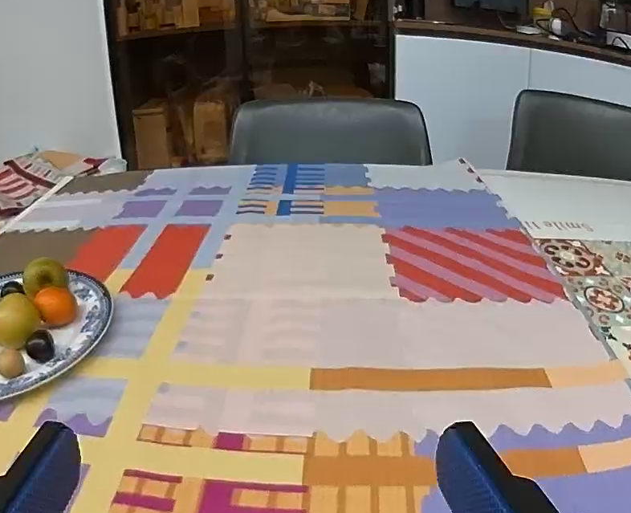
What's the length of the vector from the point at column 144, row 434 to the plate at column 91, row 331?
5.1 inches

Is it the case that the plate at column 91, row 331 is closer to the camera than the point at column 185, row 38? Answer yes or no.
yes

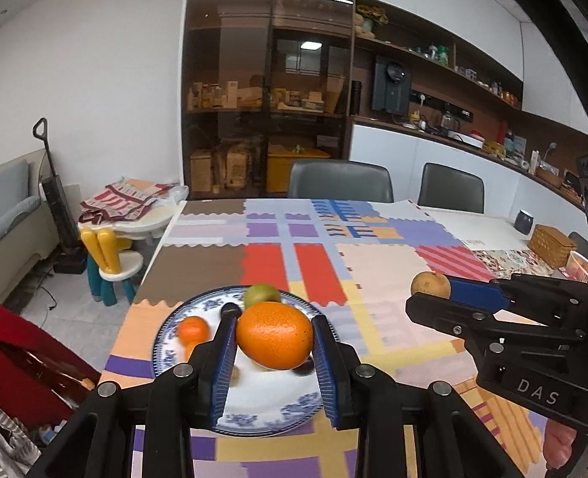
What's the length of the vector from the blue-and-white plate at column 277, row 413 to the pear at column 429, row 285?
7.1 inches

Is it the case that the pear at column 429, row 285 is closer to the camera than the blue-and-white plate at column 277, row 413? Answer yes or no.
yes

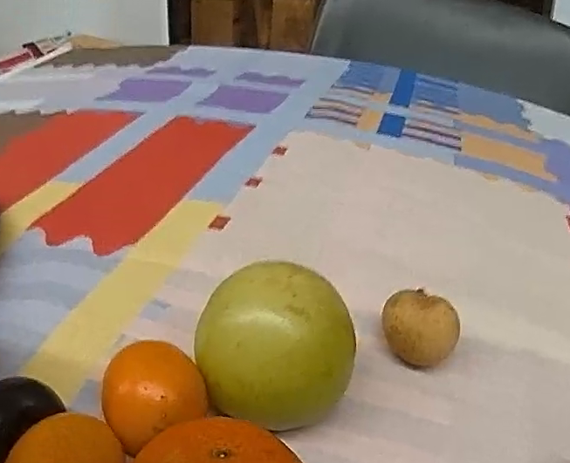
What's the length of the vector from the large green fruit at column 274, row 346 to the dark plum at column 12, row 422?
2.9 inches

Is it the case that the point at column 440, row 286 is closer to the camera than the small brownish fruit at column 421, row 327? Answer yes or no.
no

